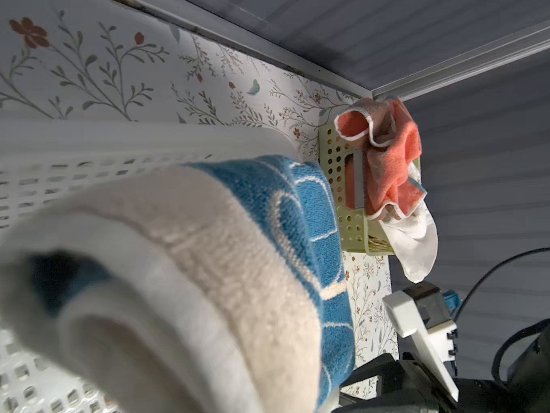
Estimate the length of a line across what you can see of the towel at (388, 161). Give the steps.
Actual size ≈ 16.9 cm
Opposite edges: (366, 98), (407, 215)
Size in the image = √((407 − 366)² + (215 − 98)²) = 124 px
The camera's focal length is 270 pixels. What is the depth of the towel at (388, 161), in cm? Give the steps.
Distance from the camera = focal length × actual size / size in the image = 270 × 16.9 / 124 = 36.8 cm
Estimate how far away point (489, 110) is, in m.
0.568
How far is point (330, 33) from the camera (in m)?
0.412
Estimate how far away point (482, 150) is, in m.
0.586
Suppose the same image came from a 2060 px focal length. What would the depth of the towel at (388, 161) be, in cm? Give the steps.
Distance from the camera = focal length × actual size / size in the image = 2060 × 16.9 / 124 = 280.8 cm
